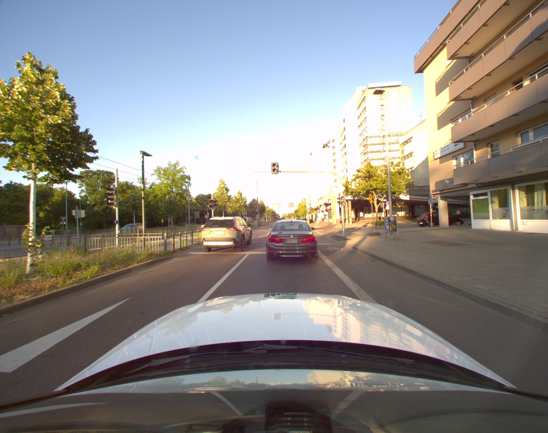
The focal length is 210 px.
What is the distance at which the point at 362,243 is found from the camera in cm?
1060

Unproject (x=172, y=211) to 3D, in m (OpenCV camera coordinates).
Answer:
(-18.33, -0.64, 35.73)

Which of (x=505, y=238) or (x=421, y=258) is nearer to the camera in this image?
(x=421, y=258)

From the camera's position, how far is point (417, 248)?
822 centimetres

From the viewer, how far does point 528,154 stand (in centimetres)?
928

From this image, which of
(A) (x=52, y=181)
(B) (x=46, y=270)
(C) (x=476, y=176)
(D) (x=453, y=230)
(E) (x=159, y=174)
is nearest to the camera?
(B) (x=46, y=270)

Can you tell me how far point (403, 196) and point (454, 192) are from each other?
21828 mm

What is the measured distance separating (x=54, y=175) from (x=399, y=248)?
40.3ft

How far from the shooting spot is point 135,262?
6978 millimetres

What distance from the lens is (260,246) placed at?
10998 mm

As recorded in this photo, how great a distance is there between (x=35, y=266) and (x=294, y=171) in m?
14.3

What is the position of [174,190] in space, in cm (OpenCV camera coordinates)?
(-3343, -783, 6647)

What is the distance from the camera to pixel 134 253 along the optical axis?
7432 millimetres

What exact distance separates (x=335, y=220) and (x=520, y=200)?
102ft

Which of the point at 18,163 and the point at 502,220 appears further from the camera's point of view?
the point at 502,220

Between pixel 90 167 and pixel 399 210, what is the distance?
5254 centimetres

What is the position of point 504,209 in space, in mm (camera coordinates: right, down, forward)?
(13760, -358, 12441)

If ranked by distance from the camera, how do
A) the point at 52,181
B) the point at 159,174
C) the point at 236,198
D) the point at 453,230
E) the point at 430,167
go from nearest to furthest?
1. the point at 52,181
2. the point at 453,230
3. the point at 430,167
4. the point at 236,198
5. the point at 159,174

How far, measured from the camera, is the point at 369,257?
7.77 m

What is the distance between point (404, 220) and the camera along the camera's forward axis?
37.2 meters

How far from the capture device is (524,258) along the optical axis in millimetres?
5679

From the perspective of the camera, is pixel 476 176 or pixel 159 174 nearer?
pixel 476 176

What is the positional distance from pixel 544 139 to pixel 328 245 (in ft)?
37.9
